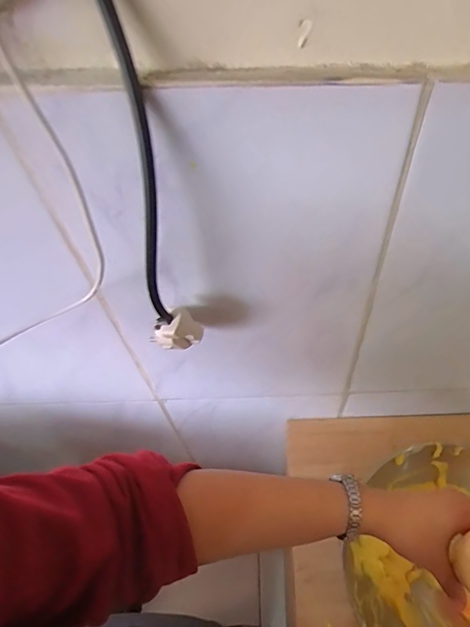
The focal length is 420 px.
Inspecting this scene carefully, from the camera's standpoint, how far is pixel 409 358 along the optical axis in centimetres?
47.7

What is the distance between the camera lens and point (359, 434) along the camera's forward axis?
61.0 centimetres

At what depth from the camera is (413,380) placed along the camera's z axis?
1.708ft

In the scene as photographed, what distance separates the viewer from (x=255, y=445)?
0.706m

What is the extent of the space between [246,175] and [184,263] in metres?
0.098

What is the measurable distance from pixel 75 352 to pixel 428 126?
0.413m

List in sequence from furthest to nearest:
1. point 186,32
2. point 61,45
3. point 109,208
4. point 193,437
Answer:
point 193,437 → point 109,208 → point 186,32 → point 61,45

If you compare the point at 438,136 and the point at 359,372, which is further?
the point at 359,372

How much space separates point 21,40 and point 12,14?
0.011 m

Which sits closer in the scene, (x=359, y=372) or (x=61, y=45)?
(x=61, y=45)

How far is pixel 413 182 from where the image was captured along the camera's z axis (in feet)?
0.967

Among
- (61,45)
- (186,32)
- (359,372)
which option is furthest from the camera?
(359,372)

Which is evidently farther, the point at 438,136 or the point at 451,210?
the point at 451,210

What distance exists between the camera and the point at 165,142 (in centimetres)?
27.7

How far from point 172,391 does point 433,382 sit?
0.343m

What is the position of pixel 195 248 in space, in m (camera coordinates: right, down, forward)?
(-0.031, -0.053, 0.368)

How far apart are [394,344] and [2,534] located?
384 mm

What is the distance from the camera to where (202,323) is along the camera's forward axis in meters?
0.430

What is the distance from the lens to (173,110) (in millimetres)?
263

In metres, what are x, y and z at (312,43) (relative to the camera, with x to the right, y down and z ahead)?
(0.045, -0.150, 0.247)

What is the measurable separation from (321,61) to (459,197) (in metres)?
0.139

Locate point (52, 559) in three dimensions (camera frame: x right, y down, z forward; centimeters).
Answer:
(-10.2, 14.0, 24.3)

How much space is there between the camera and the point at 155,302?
0.365 m
